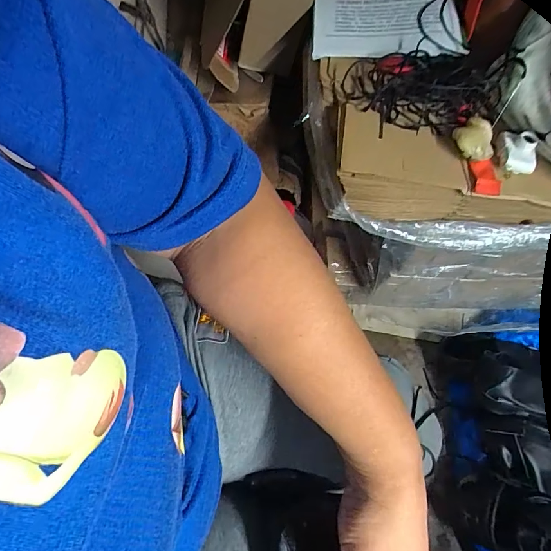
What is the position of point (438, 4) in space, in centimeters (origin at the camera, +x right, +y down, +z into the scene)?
(17.7, -29.5, 40.5)

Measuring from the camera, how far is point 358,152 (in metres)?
0.366

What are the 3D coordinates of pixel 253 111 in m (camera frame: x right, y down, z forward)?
(-0.029, -0.217, 0.494)

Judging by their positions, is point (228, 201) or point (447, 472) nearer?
point (228, 201)

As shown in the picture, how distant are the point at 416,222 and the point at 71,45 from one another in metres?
0.344

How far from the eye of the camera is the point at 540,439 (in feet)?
1.808

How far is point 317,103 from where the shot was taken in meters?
0.407

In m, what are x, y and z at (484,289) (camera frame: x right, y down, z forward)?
(0.291, 0.019, 0.520)

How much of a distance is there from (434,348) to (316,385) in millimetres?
609

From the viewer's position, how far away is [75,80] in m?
0.134

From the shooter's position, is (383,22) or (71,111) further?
(383,22)

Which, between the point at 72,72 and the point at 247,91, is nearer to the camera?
the point at 72,72

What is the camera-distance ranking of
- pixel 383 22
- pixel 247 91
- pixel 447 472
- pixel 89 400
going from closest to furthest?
pixel 89 400 → pixel 383 22 → pixel 247 91 → pixel 447 472

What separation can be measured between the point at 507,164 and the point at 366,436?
0.969ft

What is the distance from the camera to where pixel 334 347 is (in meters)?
0.219

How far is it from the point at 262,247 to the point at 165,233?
5.3 cm

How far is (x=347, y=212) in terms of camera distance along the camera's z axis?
15.02 inches

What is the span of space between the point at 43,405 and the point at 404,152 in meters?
0.356

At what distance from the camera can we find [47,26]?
12.4 cm

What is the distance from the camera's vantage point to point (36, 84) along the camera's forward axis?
0.412 ft

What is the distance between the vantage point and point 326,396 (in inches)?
8.80

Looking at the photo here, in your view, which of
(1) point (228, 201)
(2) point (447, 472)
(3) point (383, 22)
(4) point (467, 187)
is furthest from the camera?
(2) point (447, 472)
